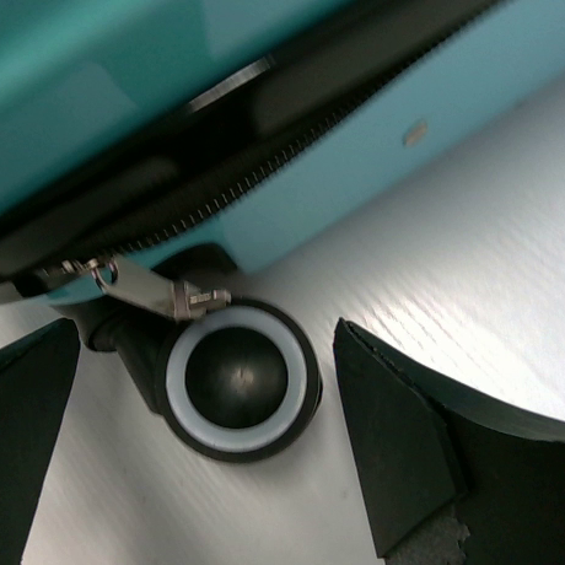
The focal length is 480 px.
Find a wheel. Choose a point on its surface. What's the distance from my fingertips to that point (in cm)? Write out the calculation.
Where the fingertips would meet: at (204, 331), depth: about 14.9 cm
Wheel: at (240, 386), depth: about 15.7 cm
Forward = object depth - fingertip depth = 15.7 - 14.9 = 0.8 cm
Right of the fingertips: about 1.1 cm
Down from the fingertips: about 1.9 cm
Straight-line distance = sqrt(forward^2 + right^2 + down^2) = sqrt(0.8^2 + 1.1^2 + 1.9^2) = 2.3 cm
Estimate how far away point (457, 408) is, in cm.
8.1
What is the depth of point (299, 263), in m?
0.21
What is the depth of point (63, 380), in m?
0.14
